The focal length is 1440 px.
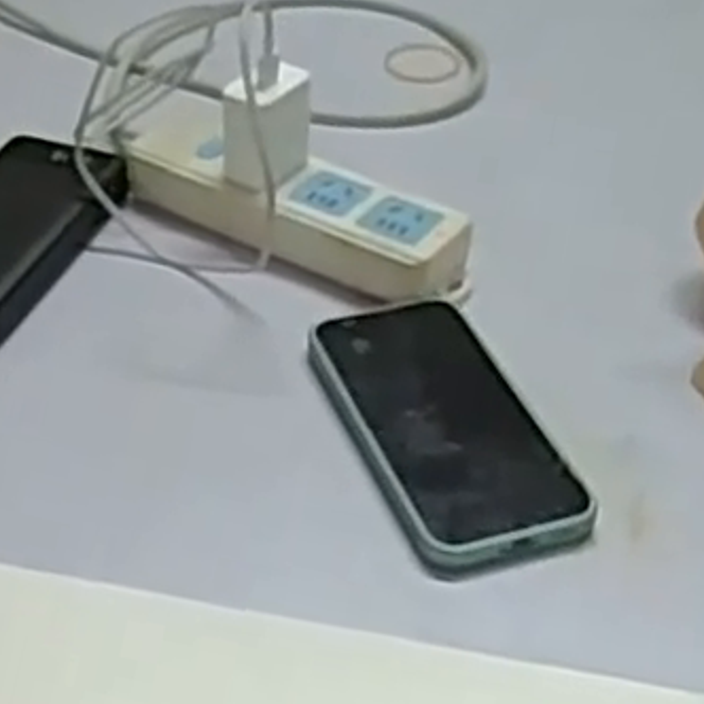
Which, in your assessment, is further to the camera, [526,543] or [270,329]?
[270,329]

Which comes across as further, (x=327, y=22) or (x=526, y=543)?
(x=327, y=22)

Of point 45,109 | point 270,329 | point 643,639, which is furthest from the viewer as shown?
point 45,109

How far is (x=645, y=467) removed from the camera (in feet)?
2.105

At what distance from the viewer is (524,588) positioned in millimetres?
589

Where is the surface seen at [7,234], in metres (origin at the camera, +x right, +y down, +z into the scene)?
(-0.175, -0.060, 0.725)

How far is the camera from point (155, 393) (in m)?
0.691

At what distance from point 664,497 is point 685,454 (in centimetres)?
3.2

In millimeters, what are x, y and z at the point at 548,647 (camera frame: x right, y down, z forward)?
(76, 116, 572)

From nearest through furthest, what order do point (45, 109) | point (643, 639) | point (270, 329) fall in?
point (643, 639)
point (270, 329)
point (45, 109)

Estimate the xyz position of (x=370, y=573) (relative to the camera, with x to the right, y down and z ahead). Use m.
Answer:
(0.007, 0.093, 0.612)

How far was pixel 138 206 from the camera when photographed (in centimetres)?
77.9

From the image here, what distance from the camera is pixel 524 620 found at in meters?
0.580

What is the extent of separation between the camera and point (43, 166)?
780mm

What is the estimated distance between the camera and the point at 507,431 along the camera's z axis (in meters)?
0.638

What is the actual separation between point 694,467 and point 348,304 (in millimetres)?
185

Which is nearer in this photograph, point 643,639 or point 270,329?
point 643,639

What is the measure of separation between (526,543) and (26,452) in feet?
0.754

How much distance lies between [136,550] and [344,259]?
0.609 ft

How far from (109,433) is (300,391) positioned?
93mm

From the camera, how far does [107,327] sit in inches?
28.00

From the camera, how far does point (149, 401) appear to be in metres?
0.688

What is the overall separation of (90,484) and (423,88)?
0.383m
